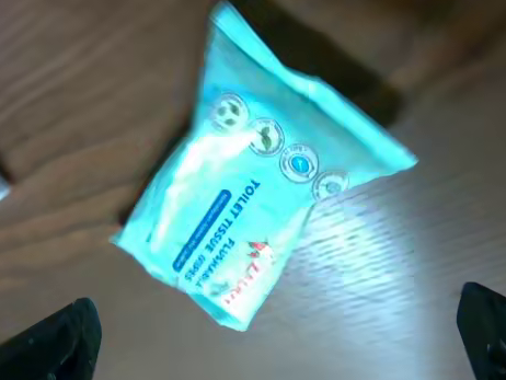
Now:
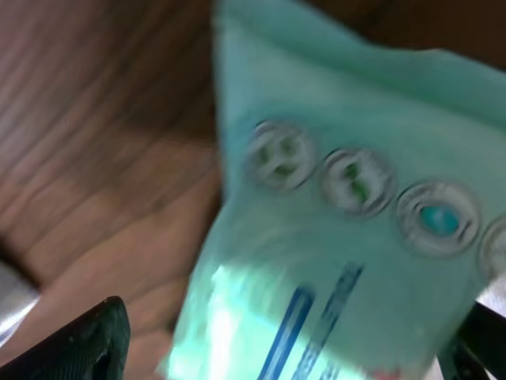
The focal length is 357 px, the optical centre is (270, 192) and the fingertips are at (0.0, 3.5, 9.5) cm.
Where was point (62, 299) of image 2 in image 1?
[30, 193]
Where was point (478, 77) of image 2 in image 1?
[331, 96]
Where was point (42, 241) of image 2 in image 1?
[19, 147]
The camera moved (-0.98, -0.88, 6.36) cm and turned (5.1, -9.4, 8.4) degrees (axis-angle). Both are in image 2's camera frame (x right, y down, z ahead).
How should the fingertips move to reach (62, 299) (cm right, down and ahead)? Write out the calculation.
Same point in image 1: (30, 193)
Lens distortion: small
Corrected for the turn = (30, 193) rotated by (-5.1, 9.4, -8.4) degrees = (110, 252)
Parallax in x = 110 - 62 = 48 px
Pixels from centre = 110 - 270 = -160 px
Depth = (focal length * move right - pixels from centre * move ahead) / parallax = (357 * (-0.98) - (-160) * 6.36) / 48 = (-349.86 - (-1017.6)) / 48 = 667.74 / 48 = 13.9 cm
Right of the camera = (x - centre x) * depth / focal length = (62 - 270) * 13.9 / 357 = -8.1 cm
Down from the camera = (y - centre y) * depth / focal length = (299 - 192) * 13.9 / 357 = 4.2 cm
From the fingertips = (right, down, depth) - fingertips = (-8.1, 4.2, 13.9) - (0.0, 3.5, 9.5) = (-8.1, 0.7, 4.4) cm
If I closed now, would that point be between the fingertips? no
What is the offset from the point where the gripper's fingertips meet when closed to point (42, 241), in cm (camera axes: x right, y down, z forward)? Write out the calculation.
Same point in image 1: (19, 147)
Lens distortion: small
Corrected for the turn = (19, 147) rotated by (-5.1, 9.4, -8.4) degrees = (97, 211)
Parallax in x = 97 - 42 = 55 px
Pixels from centre = 97 - 270 = -173 px
Depth = (focal length * move right - pixels from centre * move ahead) / parallax = (357 * (-0.98) - (-173) * 6.36) / 55 = (-349.86 - (-1100.28)) / 55 = 750.42 / 55 = 13.6 cm
Right of the camera = (x - centre x) * depth / focal length = (42 - 270) * 13.6 / 357 = -8.7 cm
Down from the camera = (y - centre y) * depth / focal length = (241 - 192) * 13.6 / 357 = 1.9 cm
From the fingertips = (right, down, depth) - fingertips = (-8.7, 1.9, 13.6) - (0.0, 3.5, 9.5) = (-8.7, -1.6, 4.1) cm
If I closed now, would that point be between the fingertips? no
